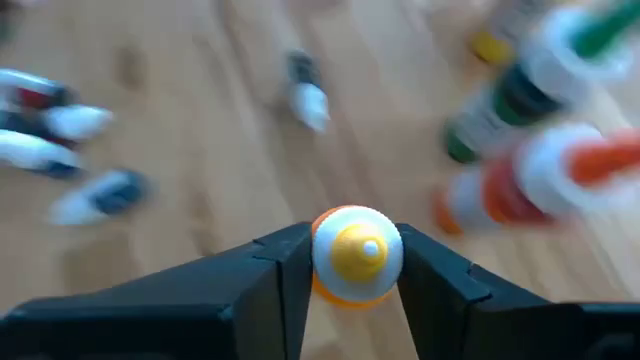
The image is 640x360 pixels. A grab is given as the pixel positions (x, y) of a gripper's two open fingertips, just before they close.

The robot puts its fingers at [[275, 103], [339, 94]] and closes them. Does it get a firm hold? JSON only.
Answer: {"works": true}

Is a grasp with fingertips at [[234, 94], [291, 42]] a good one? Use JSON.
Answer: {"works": false, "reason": "misses"}

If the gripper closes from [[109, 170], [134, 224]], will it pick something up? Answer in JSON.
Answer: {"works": true}

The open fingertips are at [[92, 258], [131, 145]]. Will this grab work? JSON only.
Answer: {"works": true}

